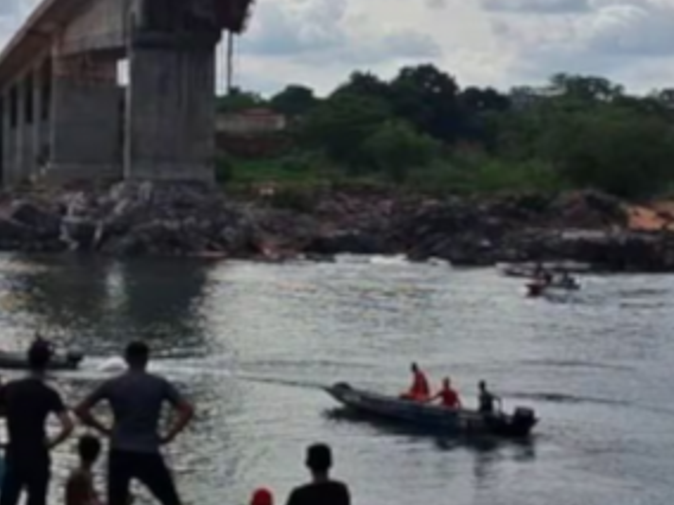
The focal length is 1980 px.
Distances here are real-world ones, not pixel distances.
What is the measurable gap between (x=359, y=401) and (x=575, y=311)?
1002 inches

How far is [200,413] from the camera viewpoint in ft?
115

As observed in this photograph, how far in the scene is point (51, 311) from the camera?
180ft

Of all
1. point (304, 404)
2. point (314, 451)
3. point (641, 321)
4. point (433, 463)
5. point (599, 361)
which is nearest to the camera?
point (314, 451)

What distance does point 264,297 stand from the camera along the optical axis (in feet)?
202

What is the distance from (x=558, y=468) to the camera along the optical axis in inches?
1205

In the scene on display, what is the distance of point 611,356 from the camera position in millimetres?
46709

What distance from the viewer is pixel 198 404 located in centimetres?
3645

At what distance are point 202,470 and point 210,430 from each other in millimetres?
4101

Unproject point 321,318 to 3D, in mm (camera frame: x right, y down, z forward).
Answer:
(-422, 1822, 54428)

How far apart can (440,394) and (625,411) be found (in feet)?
16.7

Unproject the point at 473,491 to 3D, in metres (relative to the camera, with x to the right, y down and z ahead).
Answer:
(1.93, 3.39, 28.11)

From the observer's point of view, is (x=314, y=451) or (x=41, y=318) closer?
(x=314, y=451)

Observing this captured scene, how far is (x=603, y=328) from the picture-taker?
53.9 m

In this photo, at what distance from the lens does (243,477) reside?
28.6 meters

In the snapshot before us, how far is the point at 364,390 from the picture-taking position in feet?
127

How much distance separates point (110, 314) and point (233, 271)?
19.6m

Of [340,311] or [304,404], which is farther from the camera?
[340,311]

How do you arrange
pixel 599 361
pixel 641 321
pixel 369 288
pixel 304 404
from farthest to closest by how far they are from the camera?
pixel 369 288 → pixel 641 321 → pixel 599 361 → pixel 304 404

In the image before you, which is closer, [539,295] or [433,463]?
[433,463]

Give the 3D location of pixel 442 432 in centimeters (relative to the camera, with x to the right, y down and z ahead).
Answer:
(174, 297, 3270)

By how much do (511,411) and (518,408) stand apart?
5.17ft

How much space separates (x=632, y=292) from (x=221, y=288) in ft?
45.5
